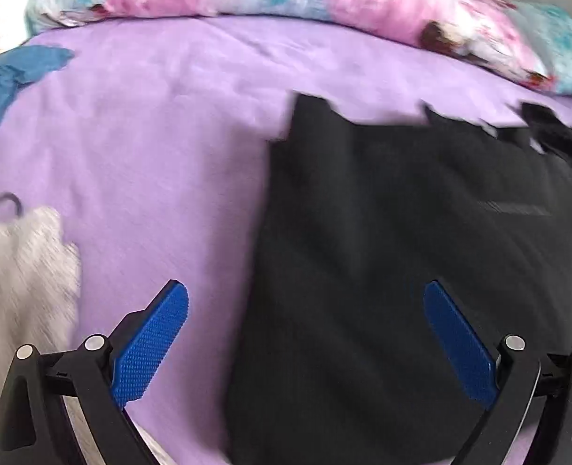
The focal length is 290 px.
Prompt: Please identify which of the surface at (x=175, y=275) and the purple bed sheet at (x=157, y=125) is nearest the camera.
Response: It's the surface at (x=175, y=275).

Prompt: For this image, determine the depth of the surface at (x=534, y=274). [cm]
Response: I'd estimate 18.4 cm.

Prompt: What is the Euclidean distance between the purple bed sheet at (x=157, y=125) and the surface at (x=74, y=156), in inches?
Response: Best guess: 4.6 in.

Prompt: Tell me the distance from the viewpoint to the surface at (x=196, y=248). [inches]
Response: 9.3 in.

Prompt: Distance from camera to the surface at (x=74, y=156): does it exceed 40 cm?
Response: No

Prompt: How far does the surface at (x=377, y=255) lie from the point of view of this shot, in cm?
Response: Maybe 20.3 cm.

